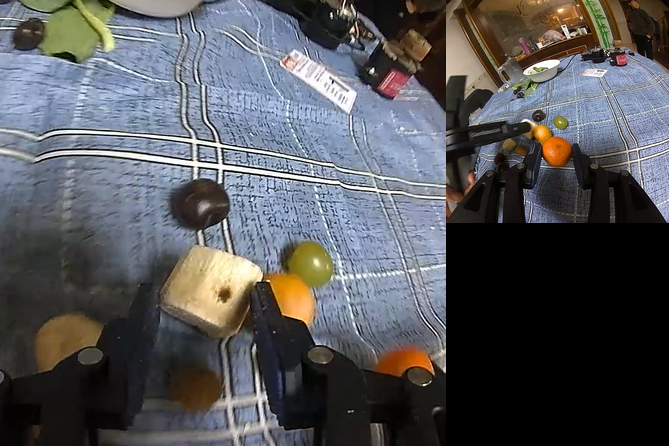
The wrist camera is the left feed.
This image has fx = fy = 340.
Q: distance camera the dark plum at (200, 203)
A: 0.163 m.
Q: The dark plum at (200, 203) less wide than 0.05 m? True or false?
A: True.
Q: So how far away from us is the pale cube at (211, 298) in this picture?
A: 0.113 m.
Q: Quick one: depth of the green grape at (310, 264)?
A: 0.164 m.
